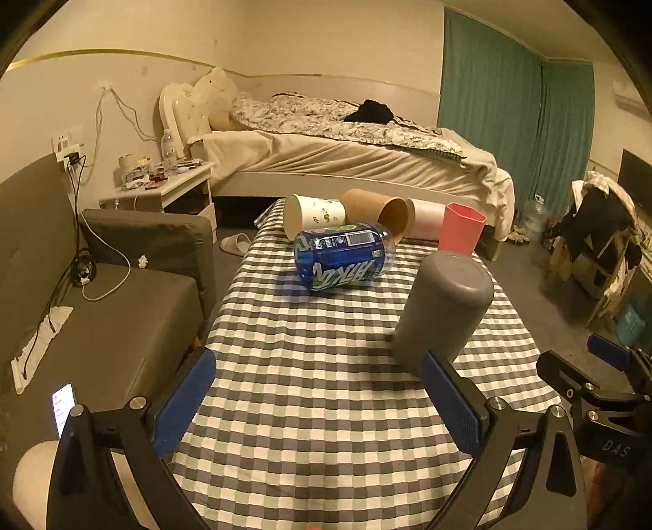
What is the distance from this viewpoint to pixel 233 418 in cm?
16.8

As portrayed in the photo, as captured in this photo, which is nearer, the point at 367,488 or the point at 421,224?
the point at 367,488

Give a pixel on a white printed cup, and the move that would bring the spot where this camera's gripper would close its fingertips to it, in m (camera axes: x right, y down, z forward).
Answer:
(313, 212), offset (-0.004, -0.130, 0.221)

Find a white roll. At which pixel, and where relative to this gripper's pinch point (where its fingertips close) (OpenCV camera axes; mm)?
(426,219), offset (184, -136, 254)

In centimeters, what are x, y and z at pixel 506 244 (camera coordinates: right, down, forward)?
(162.0, -30.2, 168.3)

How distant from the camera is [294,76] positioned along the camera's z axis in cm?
197.5

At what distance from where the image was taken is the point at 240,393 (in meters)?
0.187

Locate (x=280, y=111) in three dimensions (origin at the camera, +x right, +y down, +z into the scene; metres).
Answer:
(-0.242, -1.121, 1.396)

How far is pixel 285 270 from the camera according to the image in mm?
326

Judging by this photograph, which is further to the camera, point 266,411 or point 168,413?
point 266,411

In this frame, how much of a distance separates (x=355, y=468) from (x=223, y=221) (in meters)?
1.613

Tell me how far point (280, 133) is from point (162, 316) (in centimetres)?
114.2

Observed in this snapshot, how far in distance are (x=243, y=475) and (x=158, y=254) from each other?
682mm

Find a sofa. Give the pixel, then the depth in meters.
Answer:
[102,318], 0.458 meters

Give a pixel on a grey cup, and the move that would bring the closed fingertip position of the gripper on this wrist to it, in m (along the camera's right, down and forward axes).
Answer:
(441,312), offset (0.092, -0.011, 0.037)

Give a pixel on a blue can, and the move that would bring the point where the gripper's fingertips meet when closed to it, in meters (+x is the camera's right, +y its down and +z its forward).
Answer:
(344, 254), offset (0.030, -0.061, 0.136)

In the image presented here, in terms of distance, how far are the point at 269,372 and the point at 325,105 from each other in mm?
1909

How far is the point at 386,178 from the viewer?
3.958ft

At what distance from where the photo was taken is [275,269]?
0.327 metres

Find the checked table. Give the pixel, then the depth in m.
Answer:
[326,391], 0.197 m

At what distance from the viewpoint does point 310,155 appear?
116.9 centimetres

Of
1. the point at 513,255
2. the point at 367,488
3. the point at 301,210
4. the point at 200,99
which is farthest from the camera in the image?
the point at 513,255

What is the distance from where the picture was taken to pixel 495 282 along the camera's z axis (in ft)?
1.106
